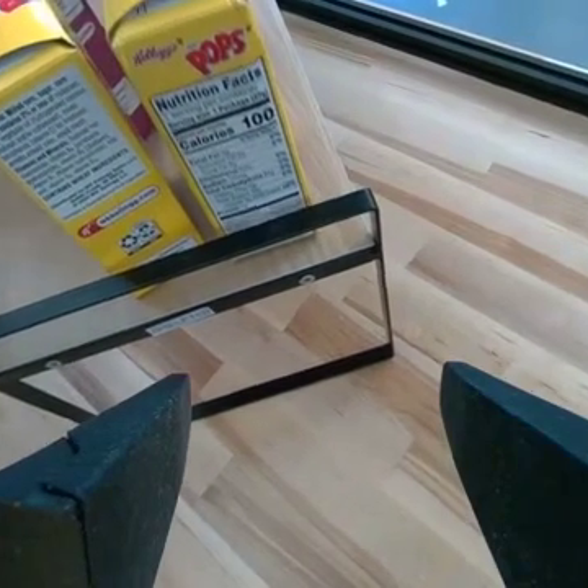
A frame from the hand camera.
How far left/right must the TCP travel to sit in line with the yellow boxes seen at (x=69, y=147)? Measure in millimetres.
left 75 mm

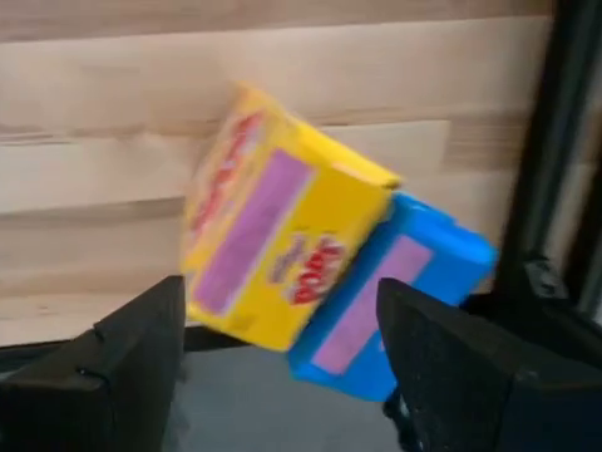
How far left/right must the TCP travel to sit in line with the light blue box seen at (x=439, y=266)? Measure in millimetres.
right 52 mm

